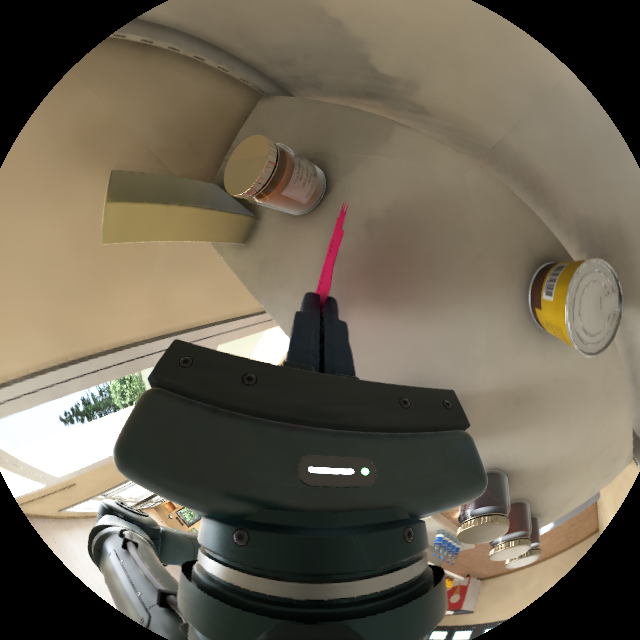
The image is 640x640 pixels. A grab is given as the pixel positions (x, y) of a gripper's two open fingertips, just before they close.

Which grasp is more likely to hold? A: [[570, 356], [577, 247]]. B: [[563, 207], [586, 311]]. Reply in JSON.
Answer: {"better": "A", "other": "finger_hits_object"}

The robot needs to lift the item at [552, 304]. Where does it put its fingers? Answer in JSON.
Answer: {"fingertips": [[566, 355], [580, 247]]}

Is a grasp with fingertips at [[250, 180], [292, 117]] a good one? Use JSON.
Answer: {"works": false, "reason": "finger_hits_object"}

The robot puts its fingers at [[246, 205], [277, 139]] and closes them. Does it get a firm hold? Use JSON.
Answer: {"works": true}

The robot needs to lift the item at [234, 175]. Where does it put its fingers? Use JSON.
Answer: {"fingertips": [[248, 208], [285, 138]]}

